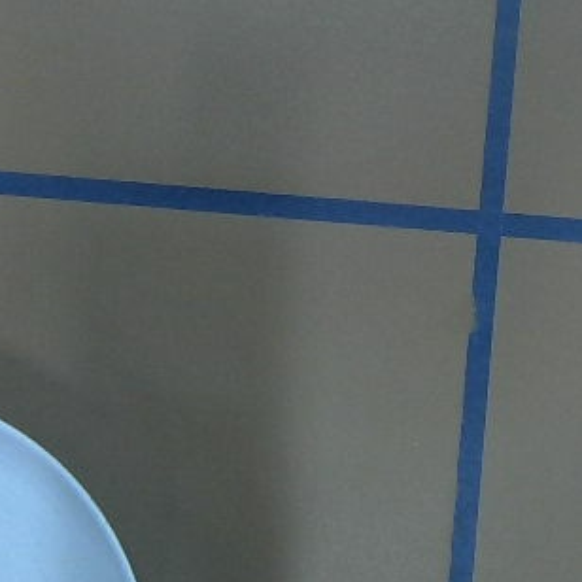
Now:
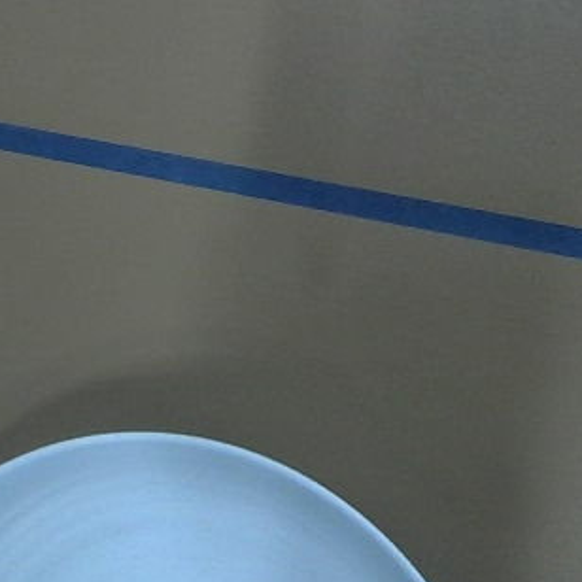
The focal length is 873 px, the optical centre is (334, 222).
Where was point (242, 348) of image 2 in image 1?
out of view
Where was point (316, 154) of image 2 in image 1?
out of view
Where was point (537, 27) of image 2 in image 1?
[138, 31]
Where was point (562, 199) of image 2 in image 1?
[169, 164]
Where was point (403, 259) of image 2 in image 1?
[49, 226]
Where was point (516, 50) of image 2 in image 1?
[123, 50]
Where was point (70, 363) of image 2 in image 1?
out of view
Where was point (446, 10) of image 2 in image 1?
[66, 22]
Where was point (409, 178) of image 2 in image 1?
[48, 159]
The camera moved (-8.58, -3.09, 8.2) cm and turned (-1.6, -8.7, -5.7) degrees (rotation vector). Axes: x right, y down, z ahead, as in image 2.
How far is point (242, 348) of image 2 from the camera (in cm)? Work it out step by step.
In image 1: out of view, so can't triangulate
Estimated depth ≈ 30.9 cm
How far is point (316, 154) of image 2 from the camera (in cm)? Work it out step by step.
In image 1: out of view, so can't triangulate
Estimated depth ≈ 30.5 cm
